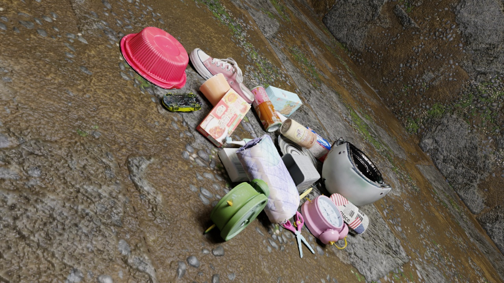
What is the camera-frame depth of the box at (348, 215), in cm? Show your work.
Edges: (330, 197), (366, 228)
True size parallel to the image plane ≈ 14.3 cm
Apparent size = √((366 − 330)² + (228 − 197)²) = 48 px
Focal length ≈ 360 px
Distance from the camera = focal length × true size ÷ apparent size = 360 × 14.3 ÷ 48 = 107.2 cm
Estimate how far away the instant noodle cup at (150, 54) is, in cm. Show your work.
Edges: (125, 35), (185, 83)
True size parallel to the image plane ≈ 19.8 cm
Apparent size = √((185 − 125)² + (83 − 35)²) = 77 px
Distance from the camera = focal length × true size ÷ apparent size = 360 × 19.8 ÷ 77 = 92.6 cm
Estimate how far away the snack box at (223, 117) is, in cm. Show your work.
Edges: (242, 98), (207, 138)
True size parallel to the image plane ≈ 13.6 cm
Apparent size = √((242 − 207)² + (138 − 98)²) = 53 px
Distance from the camera = focal length × true size ÷ apparent size = 360 × 13.6 ÷ 53 = 92.4 cm
